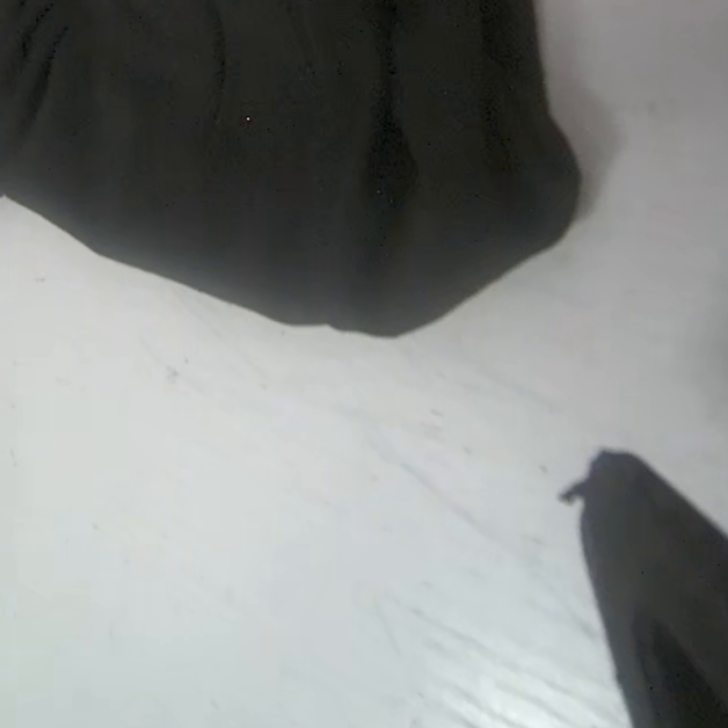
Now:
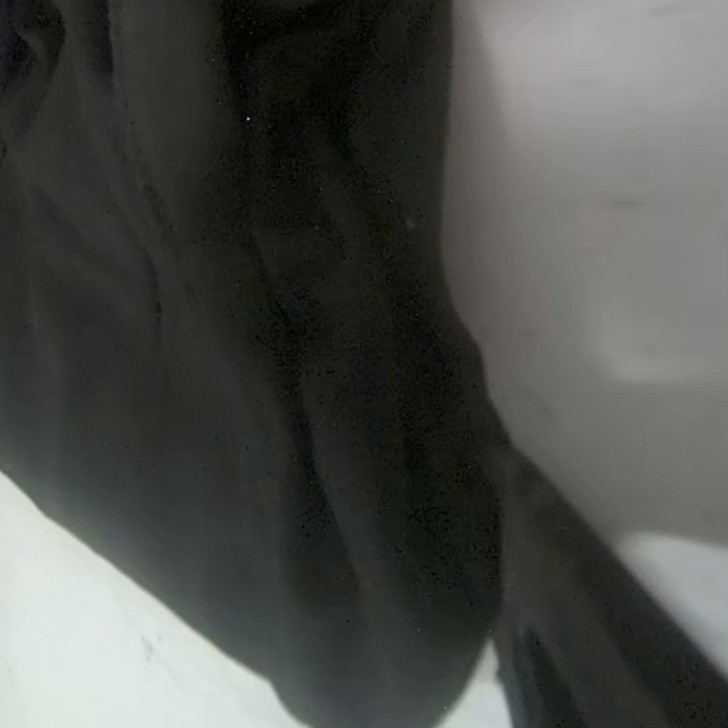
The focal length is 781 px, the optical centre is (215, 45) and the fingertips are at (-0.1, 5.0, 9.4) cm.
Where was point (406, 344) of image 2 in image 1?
[486, 21]
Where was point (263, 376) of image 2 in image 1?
[360, 49]
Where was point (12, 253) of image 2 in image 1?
[82, 49]
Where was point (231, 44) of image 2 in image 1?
out of view
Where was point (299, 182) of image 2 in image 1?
out of view
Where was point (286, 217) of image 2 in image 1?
out of view
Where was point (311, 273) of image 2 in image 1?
out of view
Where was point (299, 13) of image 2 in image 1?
out of view
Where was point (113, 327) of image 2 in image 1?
[177, 94]
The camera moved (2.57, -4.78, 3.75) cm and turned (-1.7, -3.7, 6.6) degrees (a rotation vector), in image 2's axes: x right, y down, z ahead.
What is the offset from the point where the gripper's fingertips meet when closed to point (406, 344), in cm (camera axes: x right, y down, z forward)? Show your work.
Same point in image 1: (486, 21)
Lens distortion: small
Corrected for the turn = (486, 21) rotated by (1.7, 3.7, -6.6) degrees = (538, -38)
Shift in y = -38 - 344 = -382 px
Pixels from centre = -38 - 45 = -83 px
Depth = (focal length · move down - pixels from centre · move ahead) / shift = (781 · (-4.78) - (-83) · 3.75) / (-382) = (-3733.18 - (-311.25)) / (-382) = -3421.93 / (-382) = 9.0 cm
Right of the camera ≈ 2.2 cm
Down from the camera ≈ 3.2 cm
From the fingertips = (right, down, depth) - fingertips = (2.2, 3.2, 9.0) - (-0.1, 5.0, 9.4) = (2.3, -1.8, -0.4) cm
Would the fingertips close on that exact spot? no
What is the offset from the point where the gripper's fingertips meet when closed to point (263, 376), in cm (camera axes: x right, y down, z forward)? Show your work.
Same point in image 1: (360, 49)
Lens distortion: small
Corrected for the turn = (360, 49) rotated by (1.7, 3.7, -6.6) degrees = (411, 6)
Shift in y = 6 - 376 = -370 px
Pixels from centre = 6 - 45 = -39 px
Depth = (focal length · move down - pixels from centre · move ahead) / shift = (781 · (-4.78) - (-39) · 3.75) / (-370) = (-3733.18 - (-146.25)) / (-370) = -3586.93 / (-370) = 9.7 cm
Right of the camera ≈ 0.6 cm
Down from the camera ≈ 3.8 cm
From the fingertips = (right, down, depth) - fingertips = (0.6, 3.8, 9.7) - (-0.1, 5.0, 9.4) = (0.7, -1.2, 0.3) cm
Would the fingertips close on that exact spot? maybe
